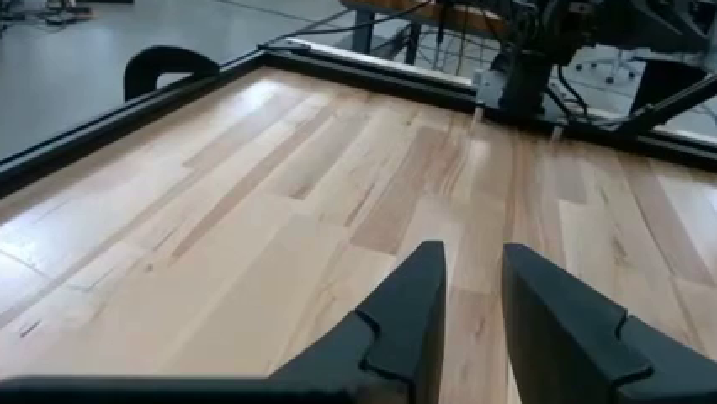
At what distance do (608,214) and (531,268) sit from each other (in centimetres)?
45.0

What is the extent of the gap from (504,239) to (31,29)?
3565 millimetres

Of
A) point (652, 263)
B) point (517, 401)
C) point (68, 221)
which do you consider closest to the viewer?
point (517, 401)

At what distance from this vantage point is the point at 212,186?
1.459 feet

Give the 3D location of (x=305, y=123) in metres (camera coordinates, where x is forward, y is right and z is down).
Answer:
(0.582, -0.054, -0.083)

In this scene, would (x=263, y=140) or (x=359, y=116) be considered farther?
(x=359, y=116)

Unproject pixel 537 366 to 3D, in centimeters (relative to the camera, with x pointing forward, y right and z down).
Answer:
(8.1, 2.7, 2.5)

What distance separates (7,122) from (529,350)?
2.567m

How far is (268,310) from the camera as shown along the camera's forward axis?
0.330 meters

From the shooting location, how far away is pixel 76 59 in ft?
9.533

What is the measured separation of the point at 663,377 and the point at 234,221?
1.216 feet

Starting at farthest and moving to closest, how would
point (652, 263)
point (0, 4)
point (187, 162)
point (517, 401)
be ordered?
point (0, 4), point (187, 162), point (652, 263), point (517, 401)

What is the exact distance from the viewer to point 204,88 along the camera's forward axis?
626 mm

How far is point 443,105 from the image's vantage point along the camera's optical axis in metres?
0.702

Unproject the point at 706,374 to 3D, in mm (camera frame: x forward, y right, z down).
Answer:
(55, 38, 19)

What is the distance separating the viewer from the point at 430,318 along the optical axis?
0.073 meters

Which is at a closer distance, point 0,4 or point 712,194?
point 712,194

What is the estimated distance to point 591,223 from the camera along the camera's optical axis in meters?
0.469

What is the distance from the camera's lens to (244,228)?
40.1cm

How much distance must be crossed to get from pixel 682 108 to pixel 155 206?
608 millimetres

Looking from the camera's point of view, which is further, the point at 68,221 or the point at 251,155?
the point at 251,155

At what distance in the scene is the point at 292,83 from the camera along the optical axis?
2.291 feet

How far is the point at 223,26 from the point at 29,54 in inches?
46.98
